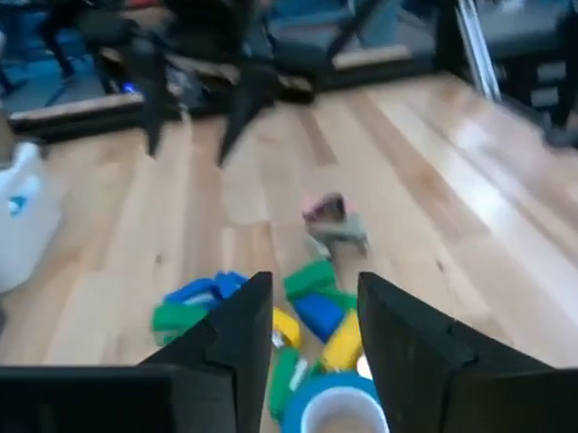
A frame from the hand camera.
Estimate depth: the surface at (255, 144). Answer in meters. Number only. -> 0.495
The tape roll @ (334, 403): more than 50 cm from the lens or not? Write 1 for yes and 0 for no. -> 0
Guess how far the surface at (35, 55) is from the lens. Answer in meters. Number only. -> 3.405
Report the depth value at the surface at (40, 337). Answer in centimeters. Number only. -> 28.4
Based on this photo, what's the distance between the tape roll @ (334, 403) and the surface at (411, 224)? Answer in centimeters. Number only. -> 18.1
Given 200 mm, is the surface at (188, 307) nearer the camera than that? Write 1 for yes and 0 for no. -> 0
